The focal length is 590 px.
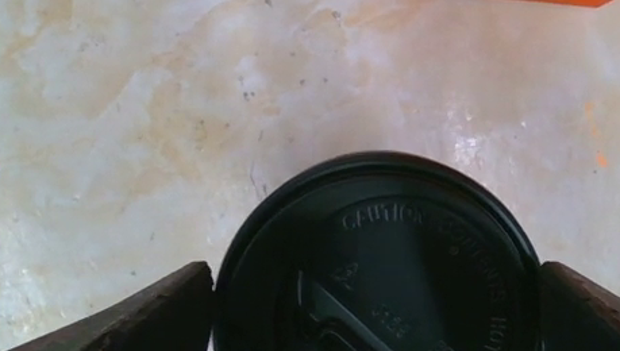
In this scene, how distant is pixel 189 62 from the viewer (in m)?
0.263

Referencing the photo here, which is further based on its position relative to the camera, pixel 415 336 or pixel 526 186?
pixel 526 186

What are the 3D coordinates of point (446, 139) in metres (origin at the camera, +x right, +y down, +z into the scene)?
(0.062, -0.016, 0.259)

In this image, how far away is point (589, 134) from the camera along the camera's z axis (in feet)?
0.838

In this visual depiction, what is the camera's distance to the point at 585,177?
25.6cm

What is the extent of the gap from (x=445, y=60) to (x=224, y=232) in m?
0.125

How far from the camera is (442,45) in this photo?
0.844ft

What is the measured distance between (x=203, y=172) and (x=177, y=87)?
0.038 metres

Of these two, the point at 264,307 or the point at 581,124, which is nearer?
the point at 264,307

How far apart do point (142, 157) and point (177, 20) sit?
0.199 ft

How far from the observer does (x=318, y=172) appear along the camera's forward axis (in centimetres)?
14.5

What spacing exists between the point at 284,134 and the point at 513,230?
5.59 inches

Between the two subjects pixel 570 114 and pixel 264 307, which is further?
pixel 570 114

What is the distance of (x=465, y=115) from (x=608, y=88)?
68mm

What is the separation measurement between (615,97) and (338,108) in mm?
128

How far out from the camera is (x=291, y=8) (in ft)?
0.853

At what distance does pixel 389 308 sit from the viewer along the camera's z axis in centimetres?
14.2

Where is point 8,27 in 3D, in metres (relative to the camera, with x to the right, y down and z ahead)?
(-0.126, -0.062, 0.267)

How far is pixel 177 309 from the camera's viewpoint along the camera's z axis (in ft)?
0.412

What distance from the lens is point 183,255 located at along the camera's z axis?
26.8cm

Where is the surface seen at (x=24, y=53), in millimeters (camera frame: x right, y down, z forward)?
(-119, -52, 267)
